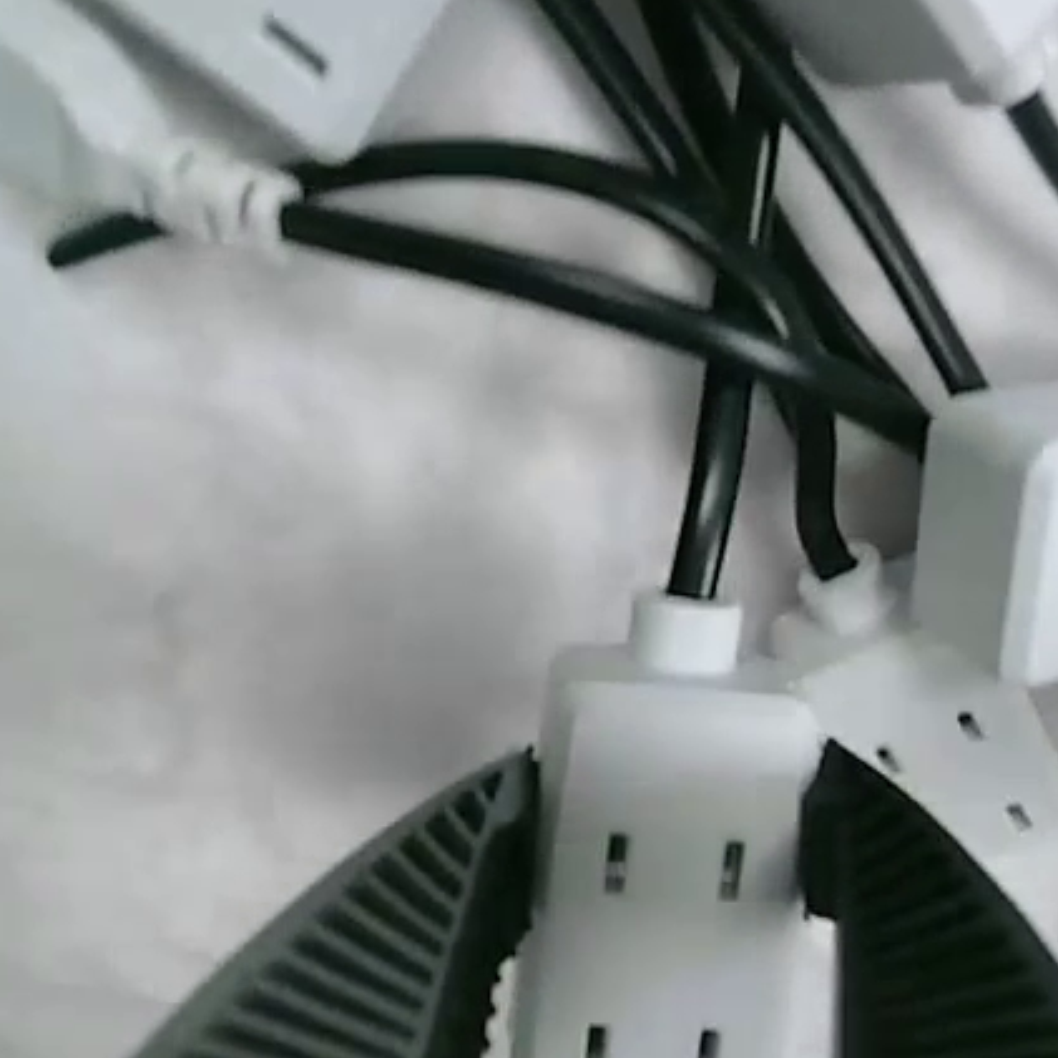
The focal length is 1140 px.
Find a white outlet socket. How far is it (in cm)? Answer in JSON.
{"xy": [662, 895], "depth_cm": 12.1}
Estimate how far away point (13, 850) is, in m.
0.178
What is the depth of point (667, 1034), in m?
0.124
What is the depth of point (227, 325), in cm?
12.5
